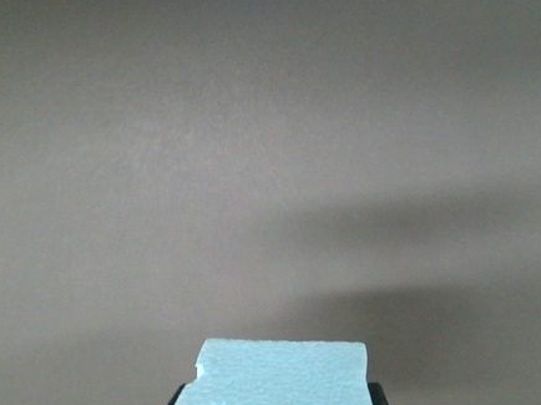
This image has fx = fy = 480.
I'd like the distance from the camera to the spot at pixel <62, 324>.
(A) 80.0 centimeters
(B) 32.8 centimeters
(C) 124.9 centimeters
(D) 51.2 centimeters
(B)

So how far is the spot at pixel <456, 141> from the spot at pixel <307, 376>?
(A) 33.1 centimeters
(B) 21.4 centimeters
(B)

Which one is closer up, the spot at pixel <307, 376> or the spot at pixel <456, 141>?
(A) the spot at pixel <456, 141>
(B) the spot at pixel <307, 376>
(B)

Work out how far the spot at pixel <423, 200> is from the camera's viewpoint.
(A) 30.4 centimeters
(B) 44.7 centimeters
(A)

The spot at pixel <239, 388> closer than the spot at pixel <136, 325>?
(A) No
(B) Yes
(B)

